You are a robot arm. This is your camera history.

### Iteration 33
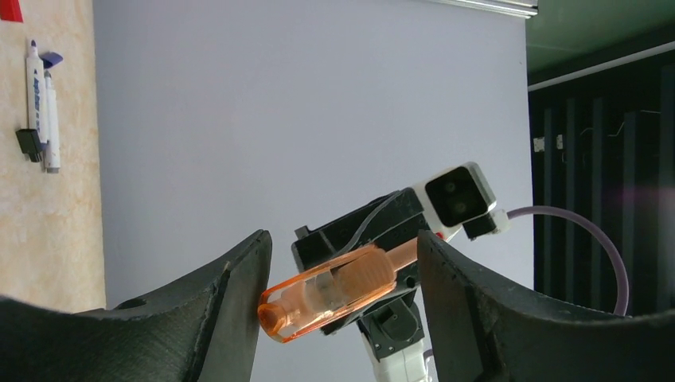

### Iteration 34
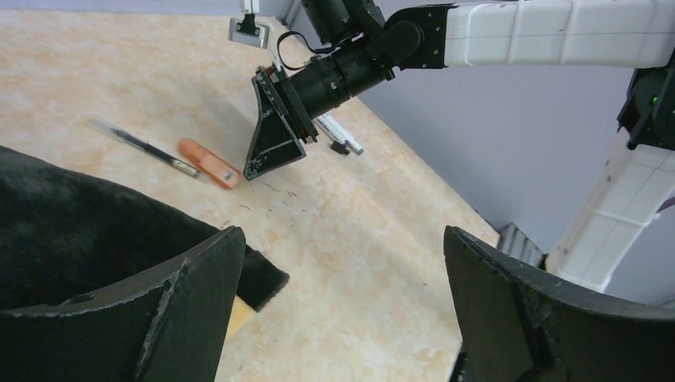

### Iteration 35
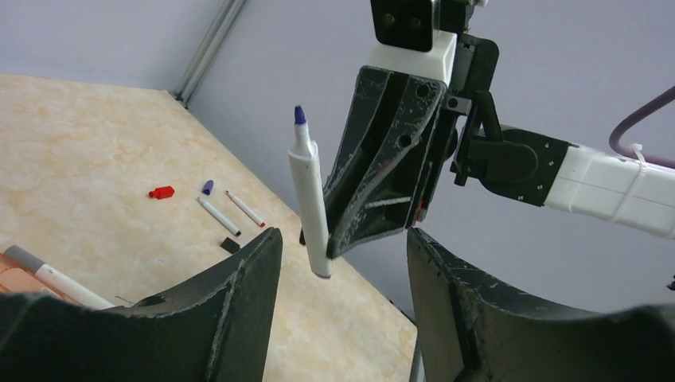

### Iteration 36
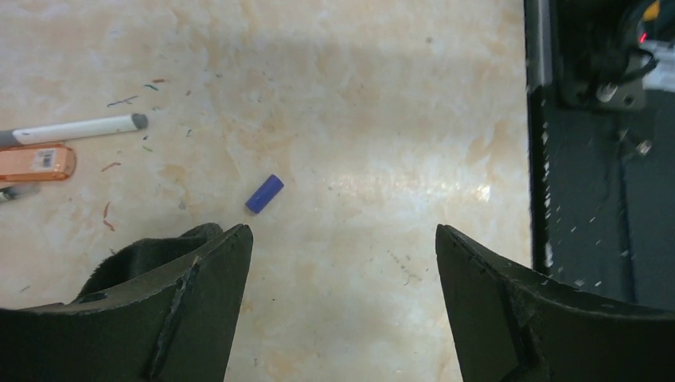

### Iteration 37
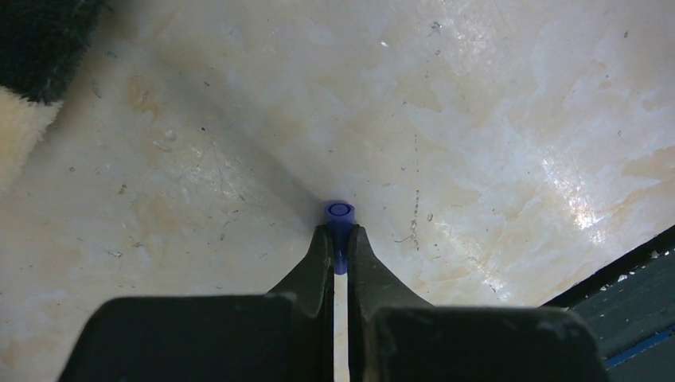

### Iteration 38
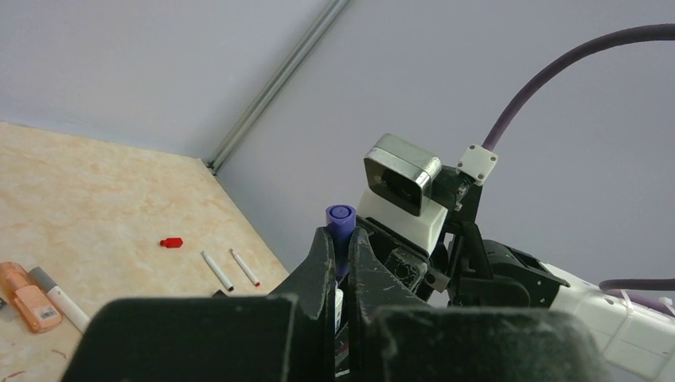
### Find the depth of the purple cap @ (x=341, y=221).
~135 mm

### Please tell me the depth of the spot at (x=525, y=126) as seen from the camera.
~636 mm

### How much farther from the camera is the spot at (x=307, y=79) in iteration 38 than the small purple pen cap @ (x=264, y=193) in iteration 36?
573 mm

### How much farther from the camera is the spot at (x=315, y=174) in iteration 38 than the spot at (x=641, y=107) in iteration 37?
667 mm

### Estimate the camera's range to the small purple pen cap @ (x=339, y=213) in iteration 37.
~141 mm

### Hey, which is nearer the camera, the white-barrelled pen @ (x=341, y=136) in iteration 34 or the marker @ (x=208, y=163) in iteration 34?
the marker

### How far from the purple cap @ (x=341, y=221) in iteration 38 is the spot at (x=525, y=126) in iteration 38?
~620 mm

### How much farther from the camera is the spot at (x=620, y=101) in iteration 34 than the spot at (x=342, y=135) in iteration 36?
321 mm

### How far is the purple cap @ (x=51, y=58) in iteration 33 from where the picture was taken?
~384 mm

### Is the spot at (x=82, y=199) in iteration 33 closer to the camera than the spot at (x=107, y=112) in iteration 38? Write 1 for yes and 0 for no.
1

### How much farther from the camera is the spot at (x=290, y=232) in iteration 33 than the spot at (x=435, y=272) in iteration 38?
491 mm

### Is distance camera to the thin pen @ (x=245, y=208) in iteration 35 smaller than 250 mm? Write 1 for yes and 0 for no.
0

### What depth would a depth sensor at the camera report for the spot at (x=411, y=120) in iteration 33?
~782 mm

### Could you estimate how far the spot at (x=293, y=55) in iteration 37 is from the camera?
~117 mm

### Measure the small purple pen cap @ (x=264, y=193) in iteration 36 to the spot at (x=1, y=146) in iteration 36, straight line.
~200 mm

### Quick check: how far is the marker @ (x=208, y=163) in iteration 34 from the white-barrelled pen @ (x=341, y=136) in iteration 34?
~261 mm

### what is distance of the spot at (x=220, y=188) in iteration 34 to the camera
~421 mm

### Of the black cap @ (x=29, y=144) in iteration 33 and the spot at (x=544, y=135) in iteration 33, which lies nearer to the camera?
the black cap @ (x=29, y=144) in iteration 33

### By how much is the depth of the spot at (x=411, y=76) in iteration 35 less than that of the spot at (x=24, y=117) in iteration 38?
315 mm

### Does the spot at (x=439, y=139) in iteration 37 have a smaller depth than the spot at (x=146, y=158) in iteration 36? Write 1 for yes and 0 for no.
1

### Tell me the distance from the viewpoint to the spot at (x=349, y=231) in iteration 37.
~139 mm

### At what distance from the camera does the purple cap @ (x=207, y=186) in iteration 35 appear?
~549 mm

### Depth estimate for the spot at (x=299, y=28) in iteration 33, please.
~700 mm

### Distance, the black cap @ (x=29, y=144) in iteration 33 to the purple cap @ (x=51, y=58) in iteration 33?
~115 mm

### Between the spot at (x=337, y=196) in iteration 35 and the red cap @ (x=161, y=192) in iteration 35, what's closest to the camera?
the spot at (x=337, y=196) in iteration 35

